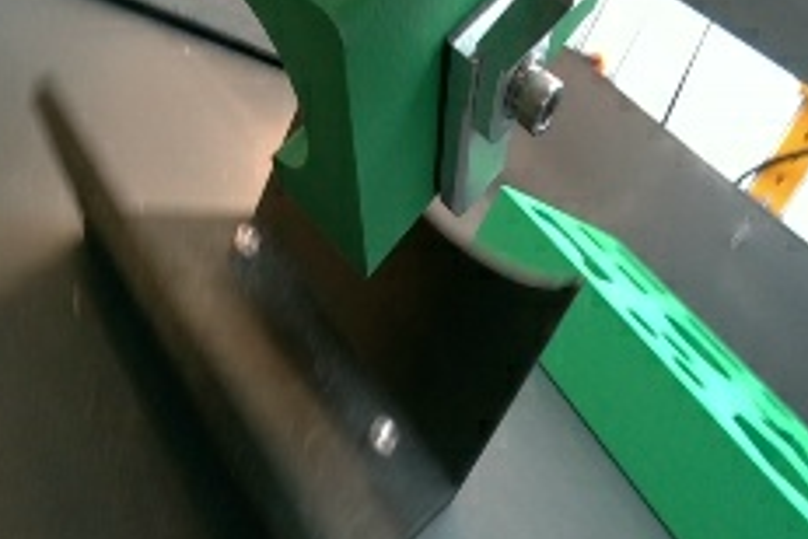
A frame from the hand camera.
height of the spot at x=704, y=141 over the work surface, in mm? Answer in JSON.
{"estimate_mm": 159}
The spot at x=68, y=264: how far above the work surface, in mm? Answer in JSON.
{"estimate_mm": 0}
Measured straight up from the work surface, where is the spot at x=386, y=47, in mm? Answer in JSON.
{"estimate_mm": 94}
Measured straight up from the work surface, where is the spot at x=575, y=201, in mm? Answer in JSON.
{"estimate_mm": 46}
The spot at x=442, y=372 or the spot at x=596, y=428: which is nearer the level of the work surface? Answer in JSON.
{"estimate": "spot at x=596, y=428"}
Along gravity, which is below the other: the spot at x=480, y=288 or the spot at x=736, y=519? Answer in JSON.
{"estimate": "spot at x=736, y=519"}
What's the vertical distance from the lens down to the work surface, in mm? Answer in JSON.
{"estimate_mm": 105}
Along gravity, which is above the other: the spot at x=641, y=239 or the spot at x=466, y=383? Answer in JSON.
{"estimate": "spot at x=641, y=239"}
